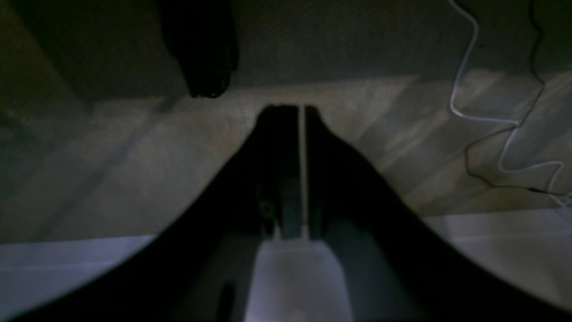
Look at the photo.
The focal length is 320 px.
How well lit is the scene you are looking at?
The scene is dim, with much of it in shadow.
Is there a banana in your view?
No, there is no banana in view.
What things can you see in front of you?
Dark gripper, black object, thin cables, grey-brown surface
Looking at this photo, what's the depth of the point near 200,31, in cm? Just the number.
56.1
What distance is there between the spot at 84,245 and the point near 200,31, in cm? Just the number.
104.8
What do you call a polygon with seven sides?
A heptagon
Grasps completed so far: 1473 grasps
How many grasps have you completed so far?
I have completed 1473 grasps so far.
